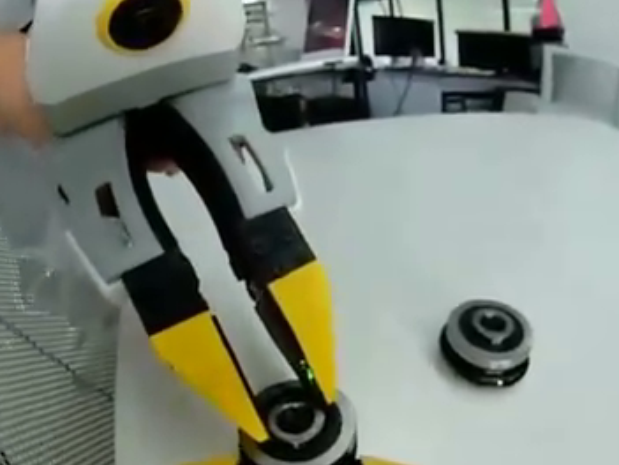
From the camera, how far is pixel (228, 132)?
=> Roughly 13.0 centimeters
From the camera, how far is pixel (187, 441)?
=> Roughly 12.6 centimeters
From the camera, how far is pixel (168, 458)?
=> Roughly 11.8 centimeters
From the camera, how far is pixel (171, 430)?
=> Roughly 13.1 centimeters
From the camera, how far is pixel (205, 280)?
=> Roughly 23.2 centimeters
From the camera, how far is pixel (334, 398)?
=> Roughly 12.0 centimeters
